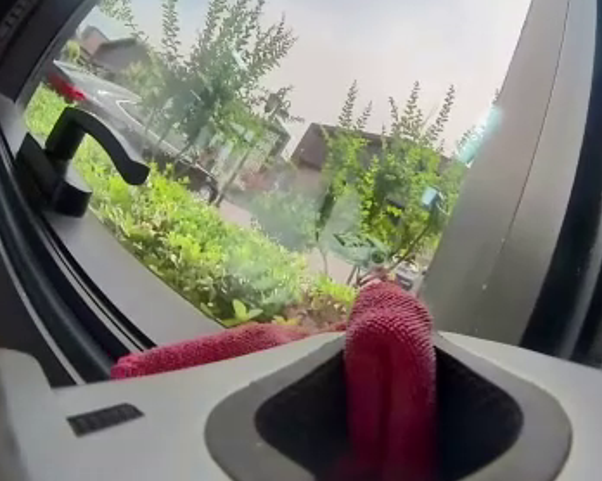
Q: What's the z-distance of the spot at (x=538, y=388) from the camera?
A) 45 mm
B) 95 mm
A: A)
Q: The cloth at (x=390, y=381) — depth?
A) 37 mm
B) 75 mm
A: B)
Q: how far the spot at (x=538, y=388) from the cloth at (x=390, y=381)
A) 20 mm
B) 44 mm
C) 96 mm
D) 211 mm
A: B)
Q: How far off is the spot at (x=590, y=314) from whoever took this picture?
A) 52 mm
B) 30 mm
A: A)
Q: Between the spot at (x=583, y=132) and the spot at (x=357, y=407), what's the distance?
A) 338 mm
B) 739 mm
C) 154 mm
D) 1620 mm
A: C)
